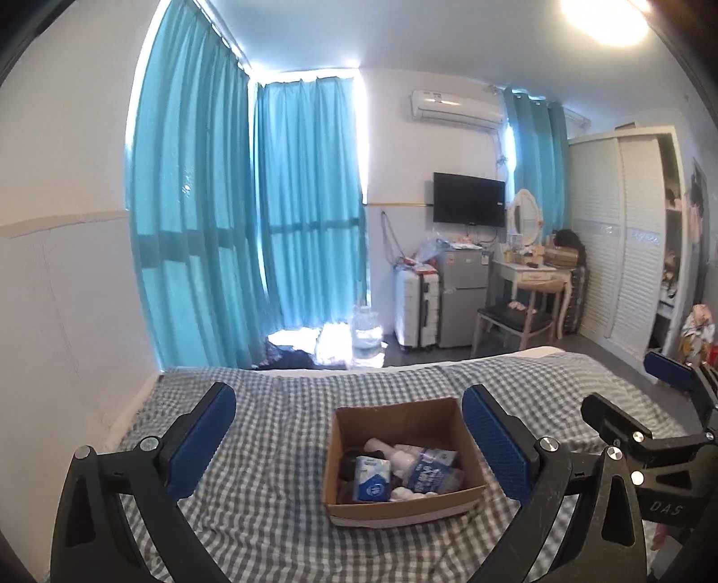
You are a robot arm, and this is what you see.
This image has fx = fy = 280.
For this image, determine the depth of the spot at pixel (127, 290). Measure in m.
About 0.66 meters.
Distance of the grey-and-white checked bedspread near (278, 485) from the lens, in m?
I'd estimate 0.40 meters.
